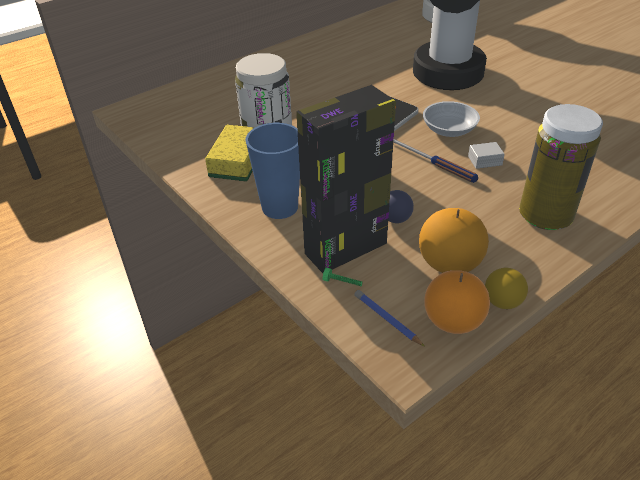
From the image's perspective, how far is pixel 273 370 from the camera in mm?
1392

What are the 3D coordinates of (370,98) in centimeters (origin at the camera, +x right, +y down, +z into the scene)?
(4.9, -13.7, 60.2)

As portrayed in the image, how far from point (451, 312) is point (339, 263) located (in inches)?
6.08

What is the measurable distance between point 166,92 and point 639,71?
77.1 centimetres

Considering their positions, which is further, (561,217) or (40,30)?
(40,30)

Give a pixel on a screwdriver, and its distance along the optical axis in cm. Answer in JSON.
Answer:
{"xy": [445, 164], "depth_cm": 82.1}

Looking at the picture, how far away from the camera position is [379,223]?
0.695 m

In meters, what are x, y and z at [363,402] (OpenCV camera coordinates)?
(0.093, 0.347, 1.325)

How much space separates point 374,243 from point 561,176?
0.217 meters

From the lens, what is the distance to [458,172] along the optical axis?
0.810 metres

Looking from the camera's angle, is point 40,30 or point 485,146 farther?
point 40,30

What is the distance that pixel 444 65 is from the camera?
0.974 metres

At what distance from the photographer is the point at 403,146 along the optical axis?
0.862m

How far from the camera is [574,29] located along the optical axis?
3.734ft

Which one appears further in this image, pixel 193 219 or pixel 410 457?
pixel 410 457

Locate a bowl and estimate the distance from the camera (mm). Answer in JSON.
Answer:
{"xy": [451, 118], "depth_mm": 915}

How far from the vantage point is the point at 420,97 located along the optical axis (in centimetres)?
97.2

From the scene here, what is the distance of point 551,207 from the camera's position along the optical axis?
707 millimetres

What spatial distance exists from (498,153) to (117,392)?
38.40 inches
